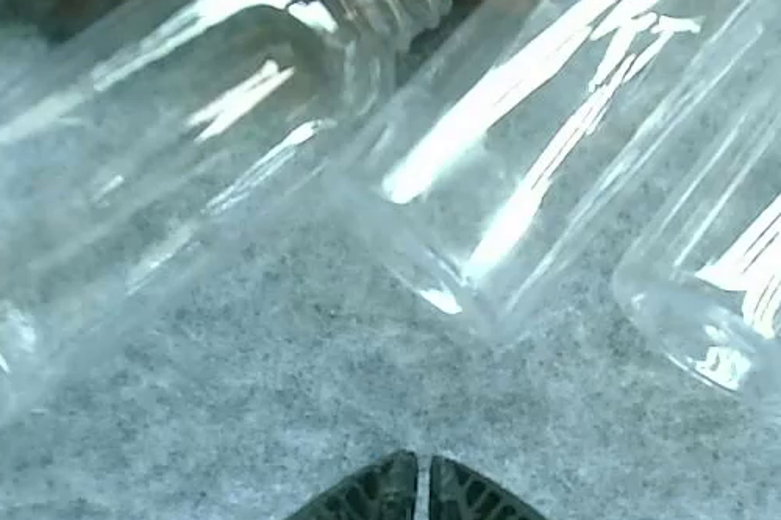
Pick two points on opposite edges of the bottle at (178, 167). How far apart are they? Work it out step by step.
Real size ≈ 5.5 cm
Endpoints: (82, 34), (234, 244)
Size in pixels = √((234 − 82)² + (244 − 34)²) = 259 px
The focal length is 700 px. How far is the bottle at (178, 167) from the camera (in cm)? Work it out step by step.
Depth = focal length × real size ÷ size in pixels = 700 × 5.5 ÷ 259 = 14.9 cm
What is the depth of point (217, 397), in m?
0.14
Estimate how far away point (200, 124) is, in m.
0.14
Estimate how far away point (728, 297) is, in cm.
14.0
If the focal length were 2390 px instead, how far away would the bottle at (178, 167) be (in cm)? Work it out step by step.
Depth = focal length × real size ÷ size in pixels = 2390 × 5.5 ÷ 259 = 50.8 cm
